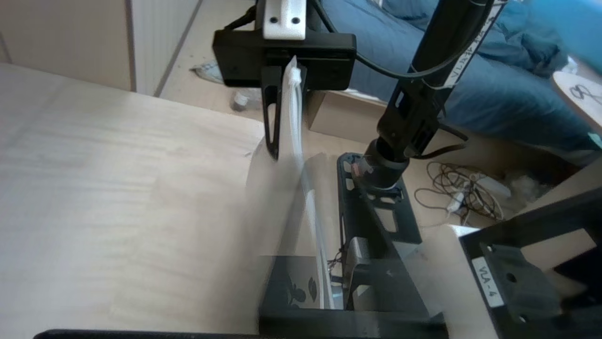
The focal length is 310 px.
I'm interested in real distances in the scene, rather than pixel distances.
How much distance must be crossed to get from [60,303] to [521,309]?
338 mm

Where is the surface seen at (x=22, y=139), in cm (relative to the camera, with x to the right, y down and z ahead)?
(-26.5, -3.3, 28.4)

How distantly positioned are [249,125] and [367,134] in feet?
4.478

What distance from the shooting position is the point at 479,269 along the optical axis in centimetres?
25.6

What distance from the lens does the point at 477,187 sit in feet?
5.813

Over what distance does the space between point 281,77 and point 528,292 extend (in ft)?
0.834

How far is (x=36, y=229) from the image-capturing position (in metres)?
0.240

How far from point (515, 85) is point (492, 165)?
0.598 m

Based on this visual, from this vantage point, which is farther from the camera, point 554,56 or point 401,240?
point 554,56

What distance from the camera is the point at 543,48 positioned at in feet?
5.696

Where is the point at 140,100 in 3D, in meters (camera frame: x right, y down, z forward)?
(-0.196, -0.089, 0.366)

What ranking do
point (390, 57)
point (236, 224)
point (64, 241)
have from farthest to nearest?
point (390, 57), point (236, 224), point (64, 241)

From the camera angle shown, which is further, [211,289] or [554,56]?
[554,56]

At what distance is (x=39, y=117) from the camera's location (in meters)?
0.305

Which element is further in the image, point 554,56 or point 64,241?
point 554,56

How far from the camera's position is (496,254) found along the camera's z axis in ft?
0.856

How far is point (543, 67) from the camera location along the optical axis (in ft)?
5.692

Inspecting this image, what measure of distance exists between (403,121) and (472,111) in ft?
4.019

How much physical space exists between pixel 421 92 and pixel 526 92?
56.26 inches

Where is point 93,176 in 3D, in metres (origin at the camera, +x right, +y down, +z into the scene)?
(-0.197, 0.002, 0.284)

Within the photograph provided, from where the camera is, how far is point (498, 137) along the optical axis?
1651 millimetres

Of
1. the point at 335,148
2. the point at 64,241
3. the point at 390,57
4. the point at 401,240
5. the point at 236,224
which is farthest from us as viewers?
the point at 335,148

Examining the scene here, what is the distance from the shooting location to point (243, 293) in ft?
0.850
